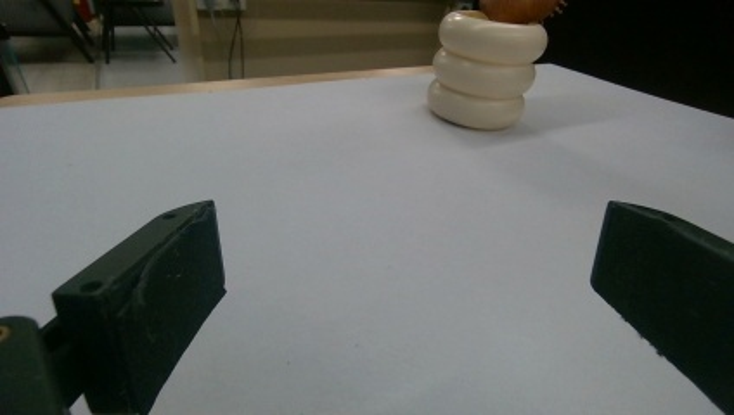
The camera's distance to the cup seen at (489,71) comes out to 34.8 centimetres.
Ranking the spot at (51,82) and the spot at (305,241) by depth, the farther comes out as the spot at (51,82).
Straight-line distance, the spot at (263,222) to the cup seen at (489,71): 25.1 centimetres.
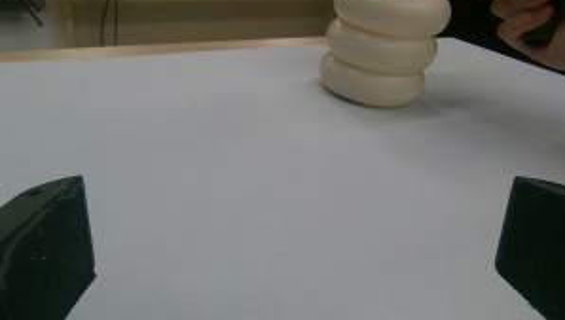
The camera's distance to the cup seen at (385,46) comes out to 36.7 centimetres.
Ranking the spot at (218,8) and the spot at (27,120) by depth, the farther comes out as the spot at (218,8).
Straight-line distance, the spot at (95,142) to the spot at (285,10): 163.2 centimetres.
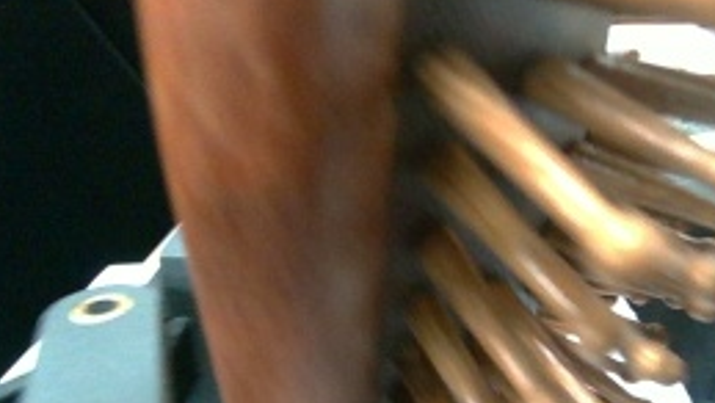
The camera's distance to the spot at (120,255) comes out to 121.2 centimetres.
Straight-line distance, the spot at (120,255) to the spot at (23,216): 18.5 centimetres.
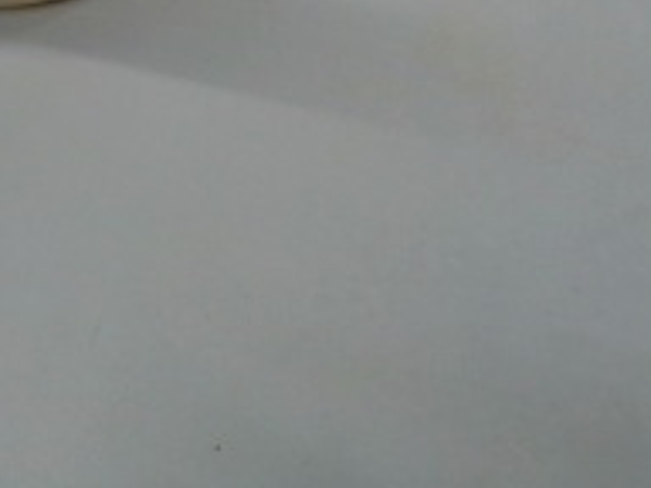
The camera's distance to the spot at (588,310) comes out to 18.7 centimetres.
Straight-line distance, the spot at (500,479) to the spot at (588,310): 5.6 centimetres.
